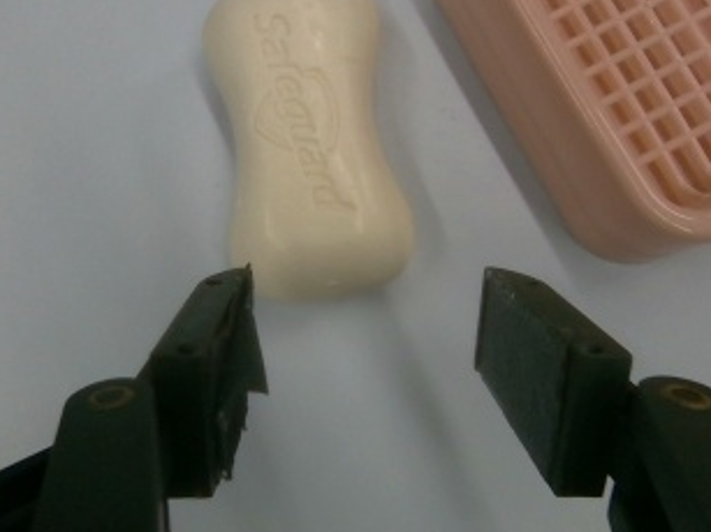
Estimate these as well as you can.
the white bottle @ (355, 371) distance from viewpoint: no white bottle in view
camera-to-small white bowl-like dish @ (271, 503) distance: no small white bowl-like dish in this image
